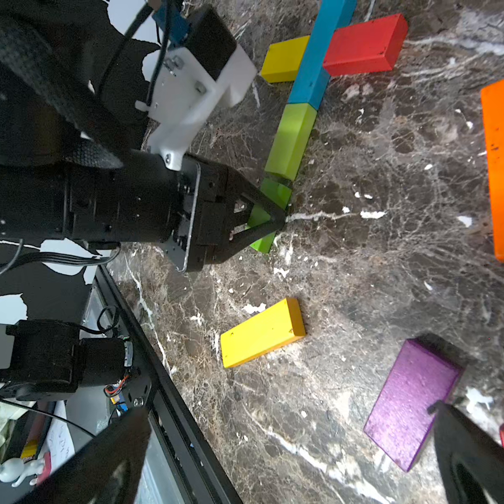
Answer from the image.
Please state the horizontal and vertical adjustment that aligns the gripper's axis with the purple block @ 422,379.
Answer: In the tool frame, pointing the fingers straight at the purple block @ 422,379 calls for a shift of 7.1 cm right and 3.2 cm down.
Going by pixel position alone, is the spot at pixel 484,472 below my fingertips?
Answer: Yes.
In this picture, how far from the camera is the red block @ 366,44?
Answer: Depth: 21.1 cm.
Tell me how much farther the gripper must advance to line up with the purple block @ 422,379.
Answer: Looks like 4.5 cm.
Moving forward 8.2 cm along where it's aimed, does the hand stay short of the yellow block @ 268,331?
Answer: yes
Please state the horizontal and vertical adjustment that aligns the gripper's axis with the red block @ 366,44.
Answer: In gripper coordinates, pointing the fingers straight at the red block @ 366,44 calls for a shift of 5.8 cm right and 12.7 cm up.
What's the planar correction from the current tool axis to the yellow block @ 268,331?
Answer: The in-plane displacement from the gripper axis to the yellow block @ 268,331 amounts to 1.5 cm left and 6.5 cm down.
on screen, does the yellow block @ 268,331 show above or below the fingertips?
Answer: In the image, the yellow block @ 268,331 is above the fingertips.
